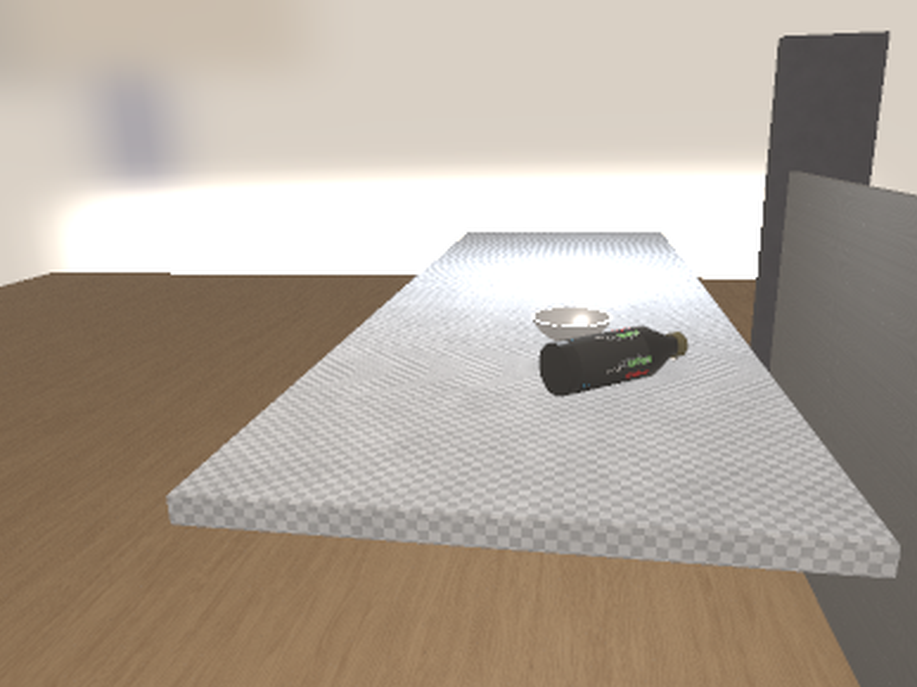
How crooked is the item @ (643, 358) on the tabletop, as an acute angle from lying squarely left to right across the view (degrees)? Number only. 28
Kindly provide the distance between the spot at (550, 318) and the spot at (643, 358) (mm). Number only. 254
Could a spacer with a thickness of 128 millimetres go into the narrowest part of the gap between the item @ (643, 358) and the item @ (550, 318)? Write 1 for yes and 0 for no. 0
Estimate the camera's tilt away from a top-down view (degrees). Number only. 73
